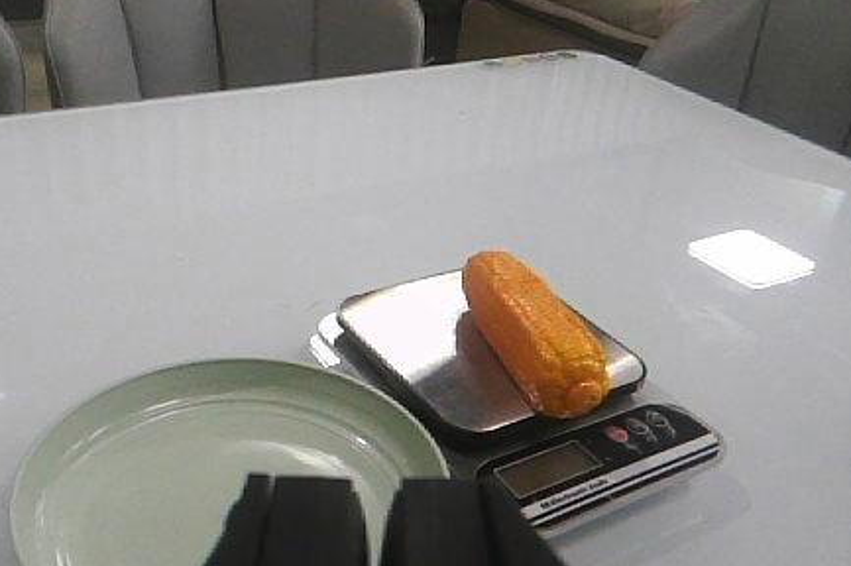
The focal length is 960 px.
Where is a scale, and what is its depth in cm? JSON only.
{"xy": [409, 340], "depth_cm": 53.9}
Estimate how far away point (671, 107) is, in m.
1.042
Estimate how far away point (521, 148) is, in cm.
91.0
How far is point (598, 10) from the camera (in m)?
1.805
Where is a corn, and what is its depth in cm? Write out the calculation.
Pixel: (549, 350)
Edge pixels: (498, 355), (568, 307)
Apparent size = √((568 - 498)² + (355 - 307)²) = 85 px
True size ≈ 4.4 cm
Depth = focal length × true size / apparent size = 960 × 4.4 / 85 = 49.7 cm
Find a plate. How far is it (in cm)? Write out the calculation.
Pixel: (122, 500)
Edge pixels: (20, 556), (405, 412)
Apparent size = √((405 - 20)² + (556 - 412)²) = 411 px
True size ≈ 19.4 cm
Depth = focal length × true size / apparent size = 960 × 19.4 / 411 = 45.3 cm
